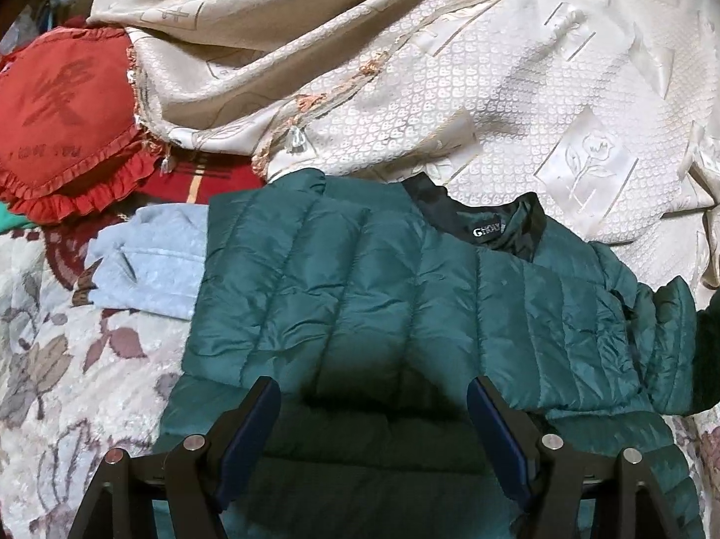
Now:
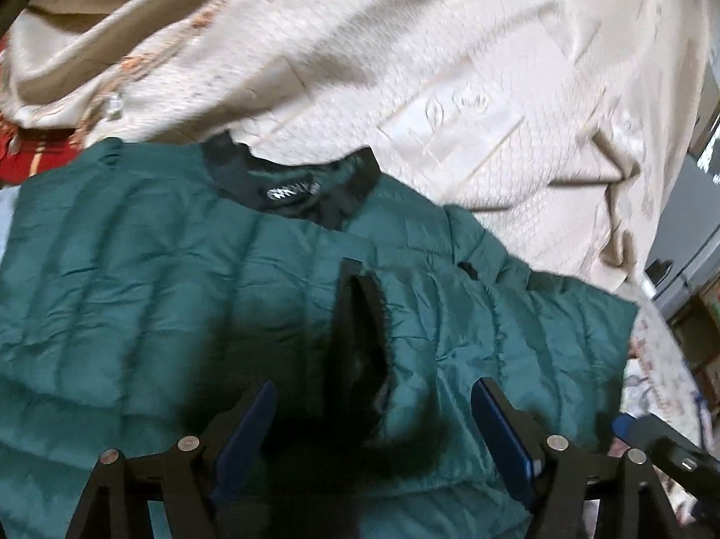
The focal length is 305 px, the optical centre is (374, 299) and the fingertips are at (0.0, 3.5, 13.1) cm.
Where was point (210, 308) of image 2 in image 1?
[463, 318]
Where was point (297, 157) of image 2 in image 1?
[477, 200]
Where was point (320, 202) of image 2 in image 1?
[509, 239]
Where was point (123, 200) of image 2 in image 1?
[360, 226]
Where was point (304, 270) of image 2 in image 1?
[520, 290]
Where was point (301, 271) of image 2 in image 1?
[518, 290]
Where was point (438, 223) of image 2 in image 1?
[591, 257]
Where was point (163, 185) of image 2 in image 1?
[392, 217]
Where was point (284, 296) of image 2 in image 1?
[513, 308]
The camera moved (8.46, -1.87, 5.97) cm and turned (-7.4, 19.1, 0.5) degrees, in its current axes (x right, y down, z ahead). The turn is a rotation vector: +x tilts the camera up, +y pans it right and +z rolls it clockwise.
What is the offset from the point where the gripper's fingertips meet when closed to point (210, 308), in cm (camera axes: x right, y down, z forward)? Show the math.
In image 1: (463, 318)
Lens distortion: too large to triangulate
Estimated depth ≈ 15.6 cm
Right of the camera ≈ -9.3 cm
Down from the camera ≈ 0.5 cm
Offset = (right, down, depth) − fingertips = (-9.3, 0.5, 15.6) − (0.0, 3.5, 13.1) = (-9.3, -3.0, 2.5) cm
Between the fingers? no
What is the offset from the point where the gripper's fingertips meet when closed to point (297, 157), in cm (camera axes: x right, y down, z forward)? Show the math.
In image 1: (477, 200)
Lens distortion: too large to triangulate
Estimated depth ≈ 27.7 cm
Right of the camera ≈ -7.8 cm
Down from the camera ≈ -14.3 cm
Offset = (right, down, depth) − fingertips = (-7.8, -14.3, 27.7) − (0.0, 3.5, 13.1) = (-7.8, -17.8, 14.6) cm
Between the fingers? no
